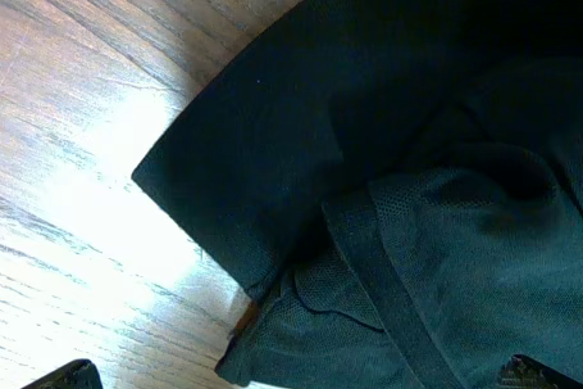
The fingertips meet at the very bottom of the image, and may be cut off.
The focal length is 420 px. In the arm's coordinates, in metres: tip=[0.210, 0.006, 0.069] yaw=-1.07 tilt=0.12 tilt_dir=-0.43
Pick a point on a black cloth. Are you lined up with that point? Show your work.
Black cloth: at (429, 168)
Where the gripper would land: (277, 237)
Error right in the picture ≈ 0.061 m
Error up in the picture ≈ 0.030 m
Picture right, in the arm's axes = (cos(yaw), sin(yaw)) = (cos(-1.07), sin(-1.07)) = (0.480, -0.877)
Picture up, in the arm's axes = (-sin(yaw), cos(yaw)) = (0.877, 0.480)
Move = error right · picture right + error up · picture up = 0.061 · (0.480, -0.877) + 0.030 · (0.877, 0.480) = (0.056, -0.039) m
Target = tip + move = (0.210, 0.006) + (0.056, -0.039) = (0.266, -0.033) m
Distance to move = √(0.056² + (-0.039)²) = 0.068 m
Lined up (within 0.02 m)? 0.068 ≥ 0.02, so no
